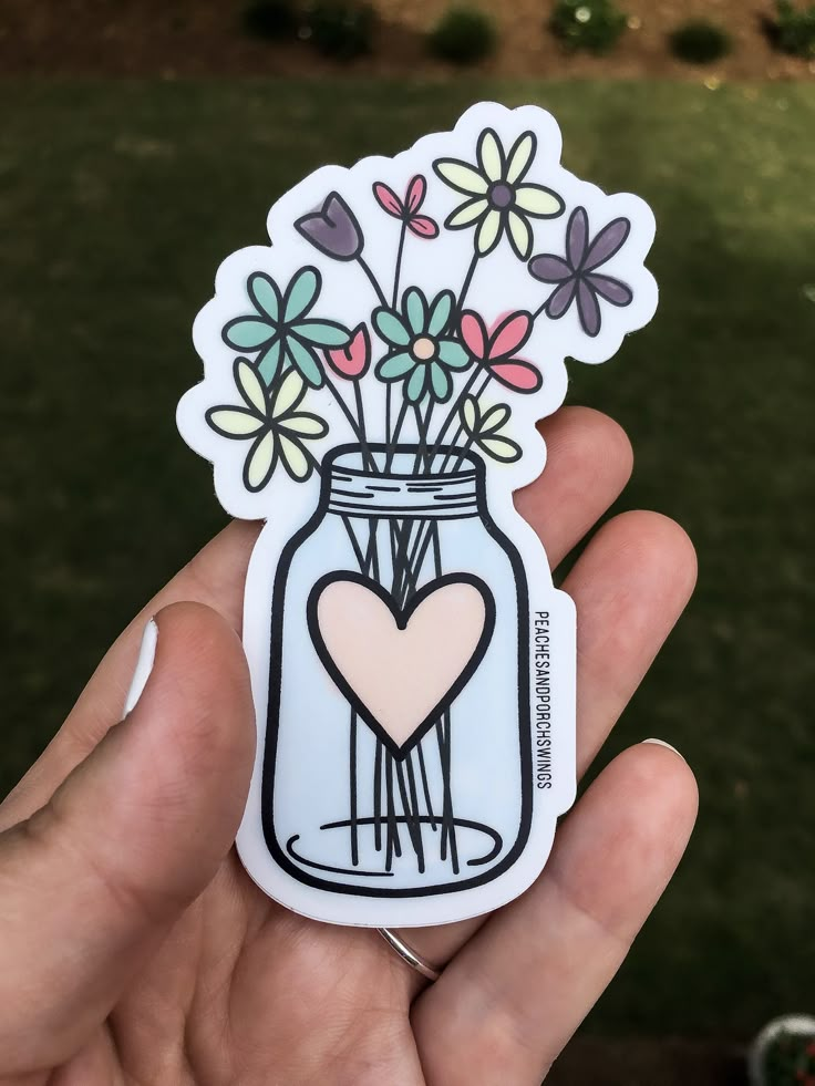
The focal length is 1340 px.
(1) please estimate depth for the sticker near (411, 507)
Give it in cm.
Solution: approximately 16.4 cm
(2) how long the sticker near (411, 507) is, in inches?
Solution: approximately 3.8 in
